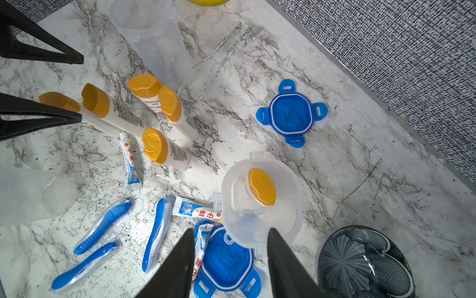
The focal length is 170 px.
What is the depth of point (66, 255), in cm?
28.0
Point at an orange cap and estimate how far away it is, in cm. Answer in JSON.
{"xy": [96, 101], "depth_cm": 21.4}
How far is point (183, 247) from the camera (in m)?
0.078
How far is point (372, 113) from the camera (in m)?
0.321
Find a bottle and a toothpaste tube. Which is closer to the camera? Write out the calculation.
Bottle: pixel (159, 97), depth ~ 21.1 cm
Toothpaste tube: pixel (133, 184), depth ~ 29.2 cm
Compare the depths: 21.1 < 29.2
Closer to the camera: bottle
